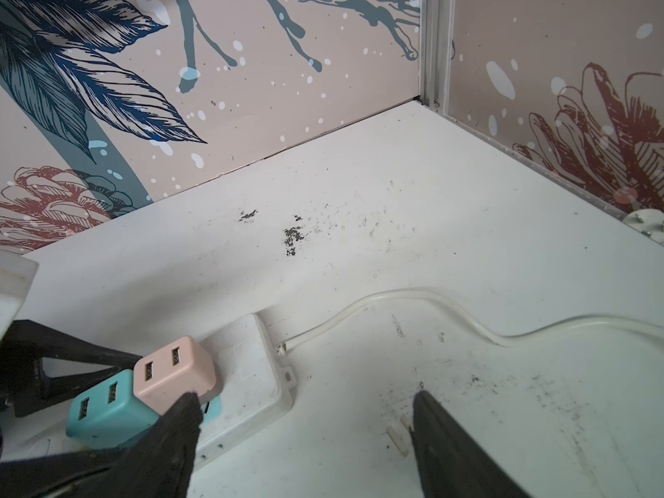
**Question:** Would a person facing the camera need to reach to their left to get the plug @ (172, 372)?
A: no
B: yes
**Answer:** A: no

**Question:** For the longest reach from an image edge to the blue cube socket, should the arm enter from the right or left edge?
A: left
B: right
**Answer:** B: right

